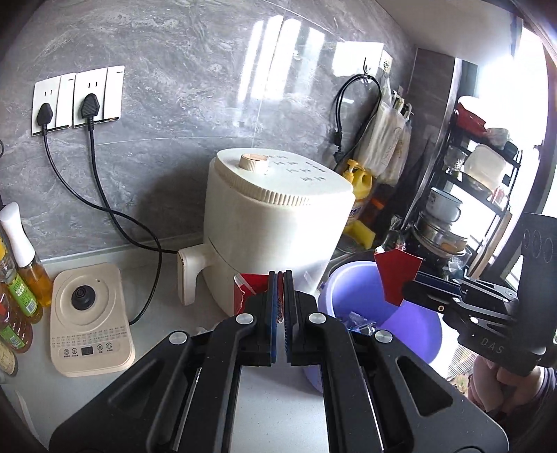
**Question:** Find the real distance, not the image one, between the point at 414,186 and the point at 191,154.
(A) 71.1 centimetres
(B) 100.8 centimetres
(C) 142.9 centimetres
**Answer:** A

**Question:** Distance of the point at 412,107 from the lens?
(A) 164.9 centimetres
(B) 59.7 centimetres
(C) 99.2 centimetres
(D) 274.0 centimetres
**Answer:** B

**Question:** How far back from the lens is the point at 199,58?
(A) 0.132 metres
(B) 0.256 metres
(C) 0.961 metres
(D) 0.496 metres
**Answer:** B

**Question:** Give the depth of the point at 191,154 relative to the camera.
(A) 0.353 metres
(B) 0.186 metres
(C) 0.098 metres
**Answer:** A

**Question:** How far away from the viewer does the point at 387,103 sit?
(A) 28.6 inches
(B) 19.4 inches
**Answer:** B

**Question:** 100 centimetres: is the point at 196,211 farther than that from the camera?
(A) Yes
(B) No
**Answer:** B

